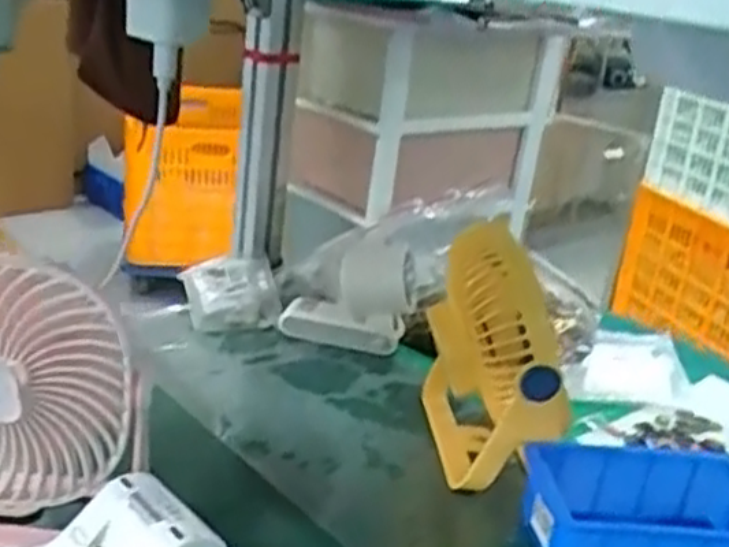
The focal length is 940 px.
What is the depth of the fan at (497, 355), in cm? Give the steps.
Edge pixels: (454, 239), (513, 454)
Physical size ≈ 16.1 cm
Apparent size = sqrt((513 - 454)^2 + (454 - 239)^2) = 223 px
Depth = focal length * physical size / apparent size = 940 * 16.1 / 223 = 67.9 cm
